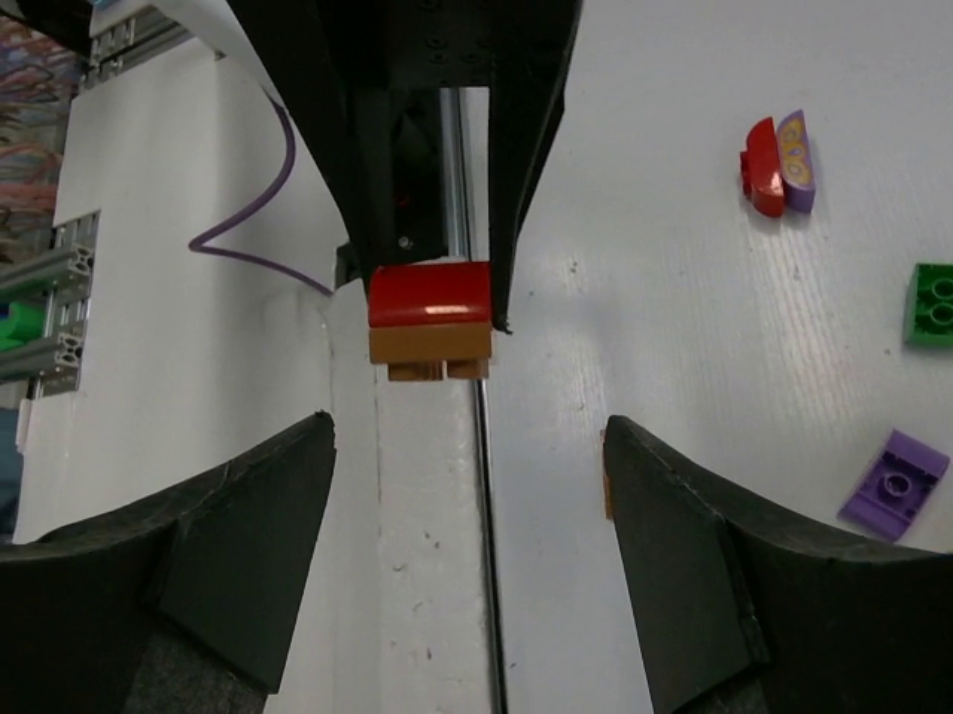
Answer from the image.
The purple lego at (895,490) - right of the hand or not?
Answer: yes
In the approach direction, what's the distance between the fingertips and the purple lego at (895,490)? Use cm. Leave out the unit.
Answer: 7.7
